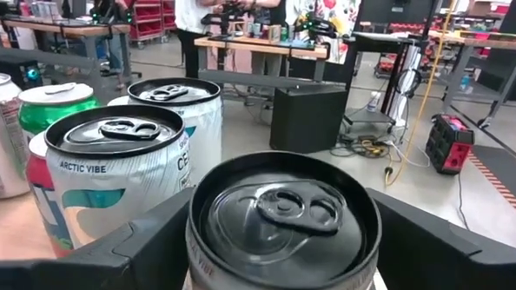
Turn this picture upside down. Is the white can at (188,95) then on the right or left of the silver can at (4,150)?
Left

If you scanned the image starting at its right edge, which would you reach last, the white can at (188,95) or the silver can at (4,150)?
The silver can

